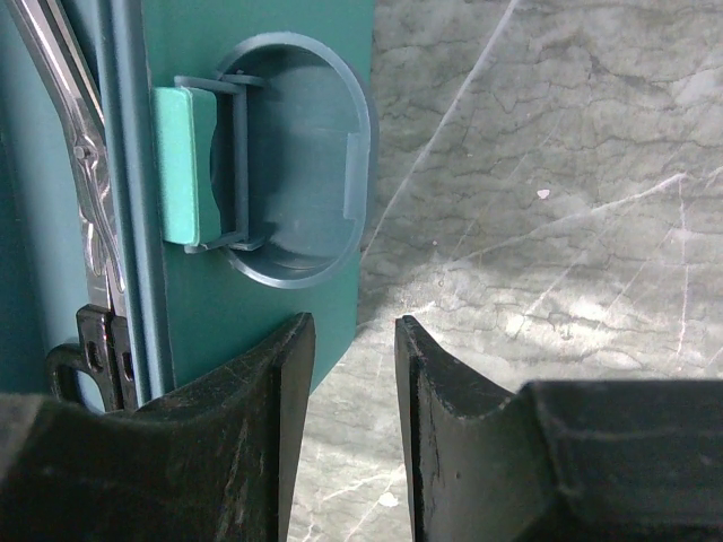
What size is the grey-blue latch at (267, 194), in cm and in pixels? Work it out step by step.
True size ≈ 6.2 cm
Opposite edges: (267, 34), (267, 283)
Size in the image = 283 - 34 = 249 px
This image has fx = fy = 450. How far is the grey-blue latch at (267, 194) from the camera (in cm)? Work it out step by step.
Depth = focal length * true size / size in the image = 450 * 6.2 / 249 = 11.2 cm
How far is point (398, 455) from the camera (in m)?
0.23
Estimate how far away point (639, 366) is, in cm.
17.8
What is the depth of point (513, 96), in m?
0.17
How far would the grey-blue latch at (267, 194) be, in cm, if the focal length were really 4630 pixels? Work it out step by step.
Depth = focal length * true size / size in the image = 4630 * 6.2 / 249 = 115.3 cm
